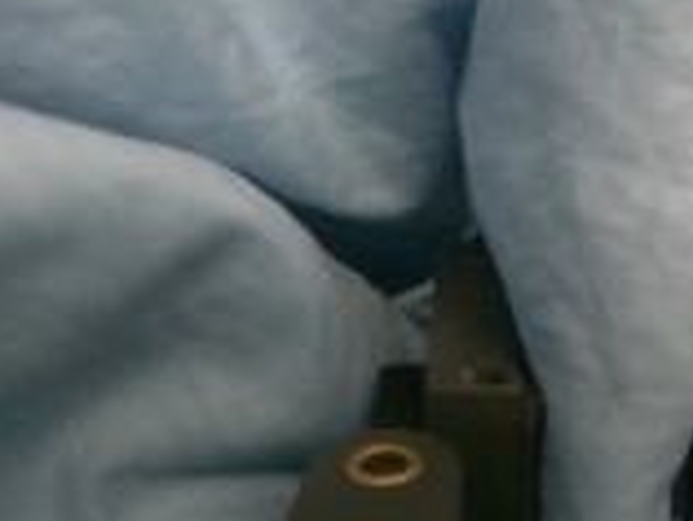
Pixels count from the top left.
- larger camera distance the blue cloth located at (620, 240) or the spot at (103, 479): the spot at (103, 479)
- the spot at (218, 156) camera distance: 12 centimeters
- shallower of the spot at (99, 174) and the spot at (655, 293): the spot at (655, 293)
- the spot at (320, 121) vs the spot at (562, 324) nearer camera: the spot at (562, 324)
- depth to the spot at (558, 306): 9 centimeters
